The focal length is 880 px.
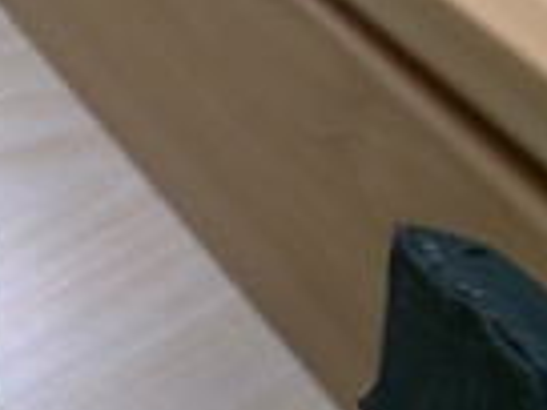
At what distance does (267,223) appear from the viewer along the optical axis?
18.6cm

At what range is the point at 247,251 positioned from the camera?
0.640 feet

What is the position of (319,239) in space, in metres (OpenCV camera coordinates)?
(0.008, 0.007, 0.175)

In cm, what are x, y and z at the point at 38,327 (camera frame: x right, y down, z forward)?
(-5.1, 2.6, 18.2)

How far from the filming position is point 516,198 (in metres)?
0.137

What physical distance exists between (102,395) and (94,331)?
0.015 m

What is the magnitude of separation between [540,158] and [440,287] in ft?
0.146

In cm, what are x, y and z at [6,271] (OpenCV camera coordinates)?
(-6.0, 1.5, 18.8)

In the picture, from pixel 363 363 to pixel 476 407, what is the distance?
0.095m

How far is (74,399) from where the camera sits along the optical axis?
0.570ft

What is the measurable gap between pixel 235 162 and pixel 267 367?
0.149 ft

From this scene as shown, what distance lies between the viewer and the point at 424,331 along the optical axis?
0.311 feet

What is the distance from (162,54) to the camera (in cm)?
19.3

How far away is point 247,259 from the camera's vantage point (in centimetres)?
19.6

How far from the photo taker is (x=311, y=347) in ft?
0.624

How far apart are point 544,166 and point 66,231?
0.108 meters

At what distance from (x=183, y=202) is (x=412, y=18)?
8.7 cm

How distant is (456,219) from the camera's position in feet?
0.484
